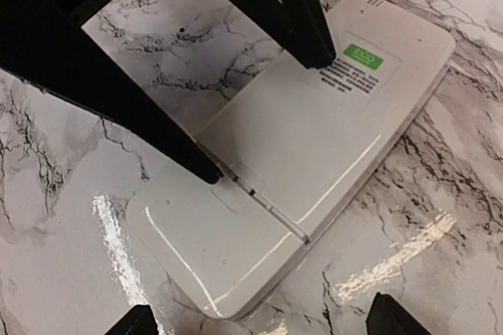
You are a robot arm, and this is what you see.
1. Up or down from the gripper's aim in the wrist cam: how far to the green label?
Around 6.5 cm up, I think.
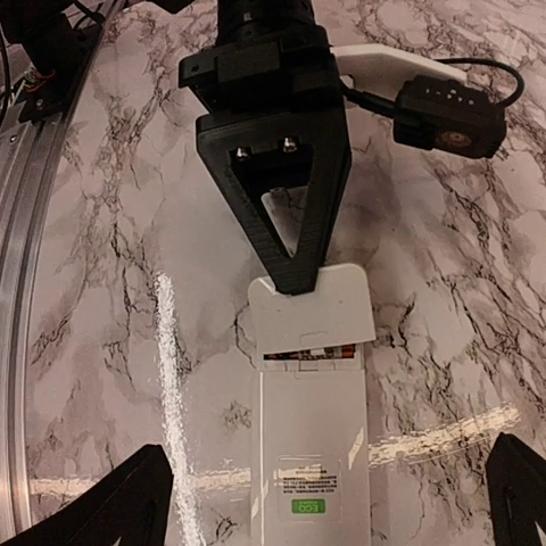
2. Up or down from the gripper's aim in the wrist cam: how far to the green label?
Around 7.5 cm down, I think.
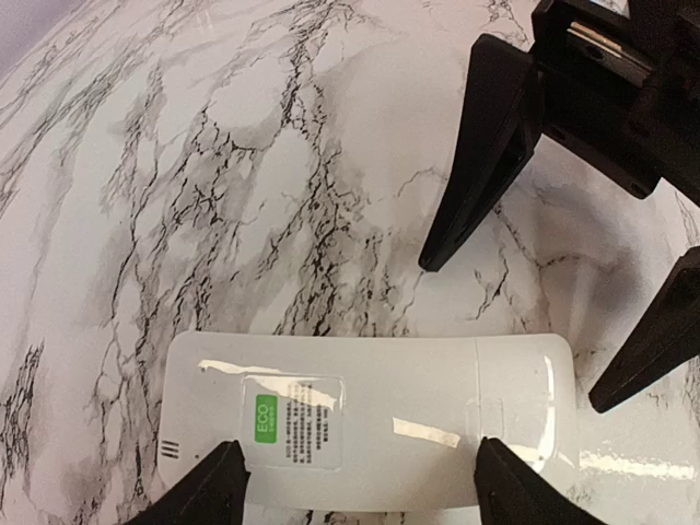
3. Up or down from the gripper's aim in the wrist cam: how far to the green label?
Around 0.7 cm up, I think.
